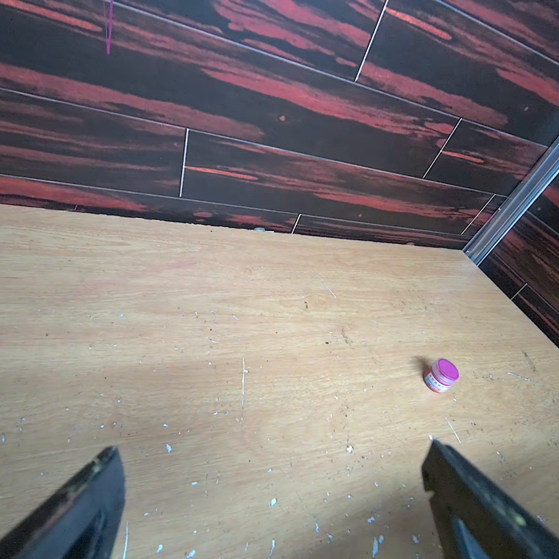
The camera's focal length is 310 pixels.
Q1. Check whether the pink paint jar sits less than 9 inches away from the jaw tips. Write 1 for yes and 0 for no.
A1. 0

